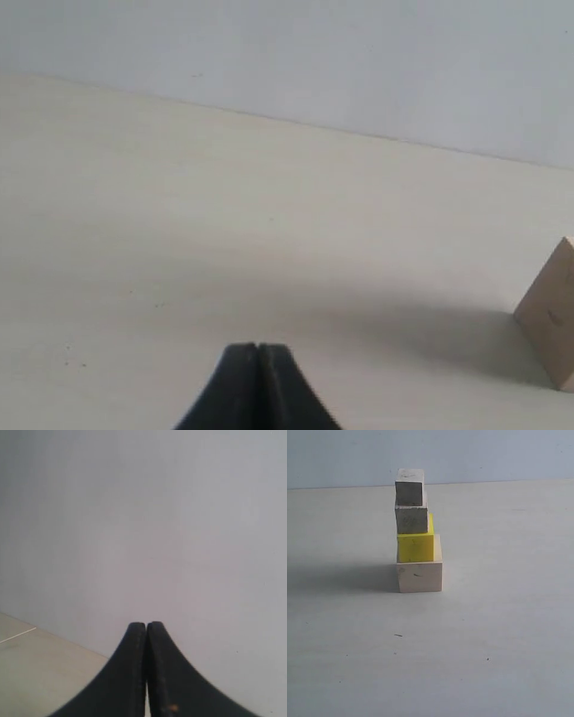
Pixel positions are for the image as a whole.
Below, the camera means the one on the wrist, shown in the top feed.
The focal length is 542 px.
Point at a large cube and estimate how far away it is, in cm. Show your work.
Pixel: (572, 321)
Edge pixels: (563, 239), (563, 389)
Size in the image = 389 − 239 = 150 px
Real size ≈ 10.7 cm
Depth = focal length × real size / size in the image = 542 × 10.7 / 150 = 38.7 cm
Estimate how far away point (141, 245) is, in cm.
42.2
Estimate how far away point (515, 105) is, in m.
0.662
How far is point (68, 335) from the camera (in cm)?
33.7
